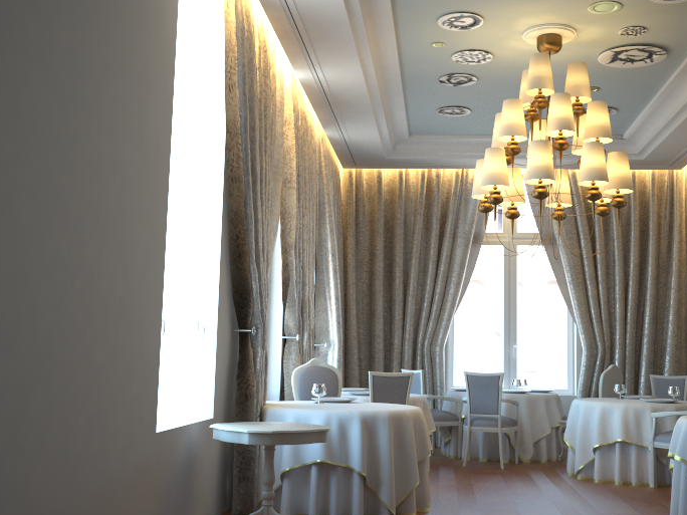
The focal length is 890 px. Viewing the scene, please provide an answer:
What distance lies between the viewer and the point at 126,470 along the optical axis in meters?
4.88

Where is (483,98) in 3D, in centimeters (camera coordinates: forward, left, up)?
(1049, -166, 188)

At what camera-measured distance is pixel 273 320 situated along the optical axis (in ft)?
31.7

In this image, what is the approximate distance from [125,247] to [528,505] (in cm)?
462

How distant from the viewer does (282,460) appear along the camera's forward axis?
6923mm

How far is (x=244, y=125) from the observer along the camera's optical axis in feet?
23.0

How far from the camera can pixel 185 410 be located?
6765mm

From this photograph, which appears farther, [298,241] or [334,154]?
[334,154]

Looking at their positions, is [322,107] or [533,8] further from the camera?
[322,107]

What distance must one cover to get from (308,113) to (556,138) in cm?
368

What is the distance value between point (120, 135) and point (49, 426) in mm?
1586

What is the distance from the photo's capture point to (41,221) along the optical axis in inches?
150

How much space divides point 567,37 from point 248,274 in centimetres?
381

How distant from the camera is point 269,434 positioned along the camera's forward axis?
5765 millimetres

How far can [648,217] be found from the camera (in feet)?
42.7

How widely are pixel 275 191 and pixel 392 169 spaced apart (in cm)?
527

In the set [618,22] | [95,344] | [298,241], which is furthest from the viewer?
[298,241]

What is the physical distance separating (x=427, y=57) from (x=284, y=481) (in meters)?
4.57

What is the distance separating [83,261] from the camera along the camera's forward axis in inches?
168

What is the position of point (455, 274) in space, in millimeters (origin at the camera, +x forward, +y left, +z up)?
(12896, -1625, -247)

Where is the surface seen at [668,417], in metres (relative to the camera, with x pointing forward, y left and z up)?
(9.19, -3.36, -1.65)

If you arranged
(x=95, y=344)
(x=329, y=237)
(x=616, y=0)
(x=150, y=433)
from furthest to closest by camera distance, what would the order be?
(x=329, y=237) → (x=616, y=0) → (x=150, y=433) → (x=95, y=344)

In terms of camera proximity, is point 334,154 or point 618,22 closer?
point 618,22
